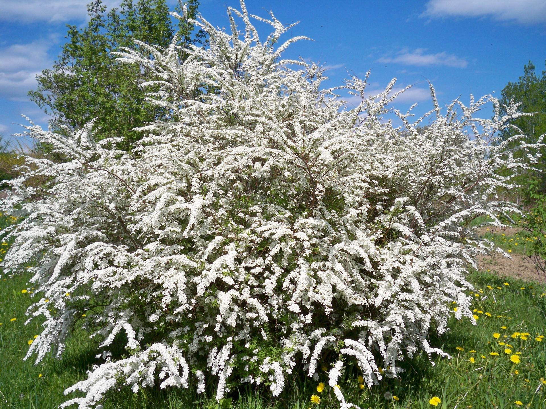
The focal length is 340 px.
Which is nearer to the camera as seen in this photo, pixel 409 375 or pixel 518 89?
pixel 409 375

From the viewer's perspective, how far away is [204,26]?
5.18 metres

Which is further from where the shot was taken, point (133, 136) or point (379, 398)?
point (133, 136)

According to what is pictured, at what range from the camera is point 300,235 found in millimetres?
2709

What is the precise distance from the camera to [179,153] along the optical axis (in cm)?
348

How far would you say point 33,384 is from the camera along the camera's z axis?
3250 mm

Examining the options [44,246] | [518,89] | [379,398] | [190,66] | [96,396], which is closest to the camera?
[96,396]

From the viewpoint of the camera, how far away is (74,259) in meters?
3.33

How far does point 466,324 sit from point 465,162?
6.87 feet

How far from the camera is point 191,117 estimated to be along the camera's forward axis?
3980 millimetres

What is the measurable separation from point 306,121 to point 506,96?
38.3m

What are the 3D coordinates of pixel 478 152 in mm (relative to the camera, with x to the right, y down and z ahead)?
(2616, -656, 4270)

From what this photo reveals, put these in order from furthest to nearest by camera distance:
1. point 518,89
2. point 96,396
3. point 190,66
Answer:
1. point 518,89
2. point 190,66
3. point 96,396

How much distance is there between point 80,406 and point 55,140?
260cm

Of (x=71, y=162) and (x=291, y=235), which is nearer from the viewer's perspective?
(x=291, y=235)

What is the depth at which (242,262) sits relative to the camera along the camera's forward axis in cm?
286

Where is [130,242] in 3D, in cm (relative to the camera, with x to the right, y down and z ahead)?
(-148, 40, 348)

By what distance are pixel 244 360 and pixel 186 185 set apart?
1.64 m

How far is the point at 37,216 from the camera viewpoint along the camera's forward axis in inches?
140

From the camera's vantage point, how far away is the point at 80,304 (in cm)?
340

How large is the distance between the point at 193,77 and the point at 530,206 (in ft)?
25.1

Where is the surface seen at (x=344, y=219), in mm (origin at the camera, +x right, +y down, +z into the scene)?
(653, 139, 3066)

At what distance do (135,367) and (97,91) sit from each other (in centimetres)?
742
